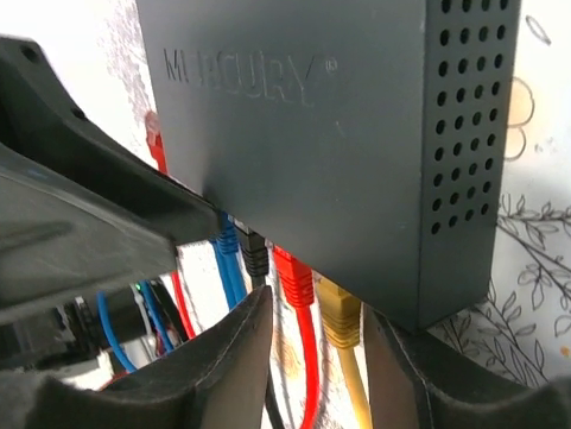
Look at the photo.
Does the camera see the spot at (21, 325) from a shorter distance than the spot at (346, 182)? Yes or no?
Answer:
No
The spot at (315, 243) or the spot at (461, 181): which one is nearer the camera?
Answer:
The spot at (461, 181)
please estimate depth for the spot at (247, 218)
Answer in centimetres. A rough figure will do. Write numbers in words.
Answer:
Sixteen centimetres
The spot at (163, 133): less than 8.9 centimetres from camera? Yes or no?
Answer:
No
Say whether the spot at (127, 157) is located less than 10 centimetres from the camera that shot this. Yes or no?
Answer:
No
